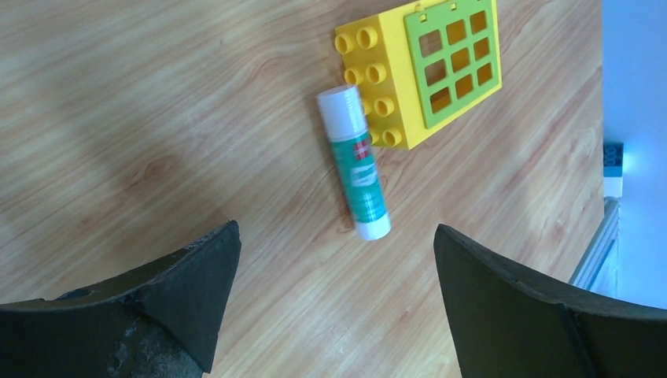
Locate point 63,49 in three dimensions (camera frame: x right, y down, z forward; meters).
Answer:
(-0.088, -0.045, 0.107)

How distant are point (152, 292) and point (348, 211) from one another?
0.126 metres

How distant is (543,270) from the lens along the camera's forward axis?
0.414 m

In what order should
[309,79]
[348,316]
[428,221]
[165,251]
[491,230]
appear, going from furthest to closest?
[491,230], [428,221], [348,316], [309,79], [165,251]

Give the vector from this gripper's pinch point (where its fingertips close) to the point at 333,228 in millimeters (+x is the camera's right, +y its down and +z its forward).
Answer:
(-2, 3, 41)

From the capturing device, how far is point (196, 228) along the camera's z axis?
0.143 meters

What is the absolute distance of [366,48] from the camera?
153mm

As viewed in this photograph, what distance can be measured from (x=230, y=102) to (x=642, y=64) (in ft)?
1.880

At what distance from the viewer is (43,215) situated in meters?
0.111

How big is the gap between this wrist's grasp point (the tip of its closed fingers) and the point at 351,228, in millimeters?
51

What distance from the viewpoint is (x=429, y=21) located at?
0.161 metres

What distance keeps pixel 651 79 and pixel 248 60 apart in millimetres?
574

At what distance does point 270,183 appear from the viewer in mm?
161

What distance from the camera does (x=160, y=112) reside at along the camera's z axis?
0.127m

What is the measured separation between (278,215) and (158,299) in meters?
0.087

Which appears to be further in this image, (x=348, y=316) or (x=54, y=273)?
(x=348, y=316)

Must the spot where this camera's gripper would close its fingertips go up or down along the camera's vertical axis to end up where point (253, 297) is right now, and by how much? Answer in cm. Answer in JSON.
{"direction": "down", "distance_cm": 3.4}

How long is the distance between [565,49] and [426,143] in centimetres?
23.6

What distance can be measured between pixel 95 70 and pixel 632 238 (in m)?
0.820

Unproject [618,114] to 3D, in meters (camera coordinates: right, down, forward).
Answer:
(0.427, -0.119, 0.515)

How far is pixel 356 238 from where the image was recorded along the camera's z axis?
0.203 meters

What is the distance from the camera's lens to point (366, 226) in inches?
7.39

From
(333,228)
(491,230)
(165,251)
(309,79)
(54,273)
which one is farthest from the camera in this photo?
(491,230)

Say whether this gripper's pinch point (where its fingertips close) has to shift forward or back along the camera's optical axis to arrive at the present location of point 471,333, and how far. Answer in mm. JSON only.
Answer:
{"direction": "back", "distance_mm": 43}

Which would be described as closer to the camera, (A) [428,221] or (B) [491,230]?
(A) [428,221]

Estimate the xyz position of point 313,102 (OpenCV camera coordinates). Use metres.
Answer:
(-0.013, -0.044, 0.168)

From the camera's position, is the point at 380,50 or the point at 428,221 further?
the point at 428,221
